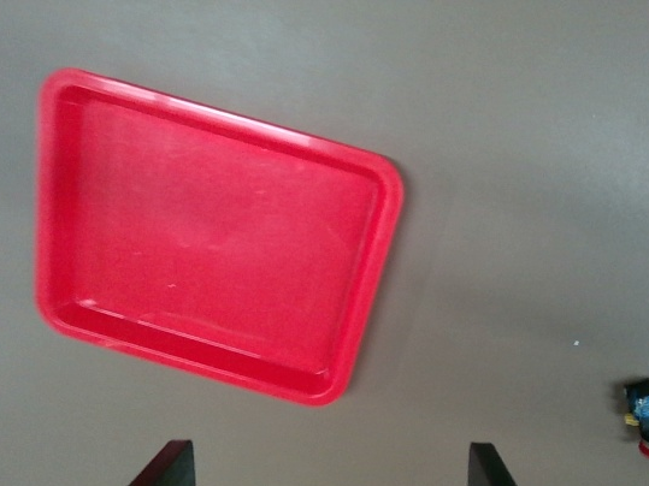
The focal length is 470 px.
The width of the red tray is 33.0 centimeters.
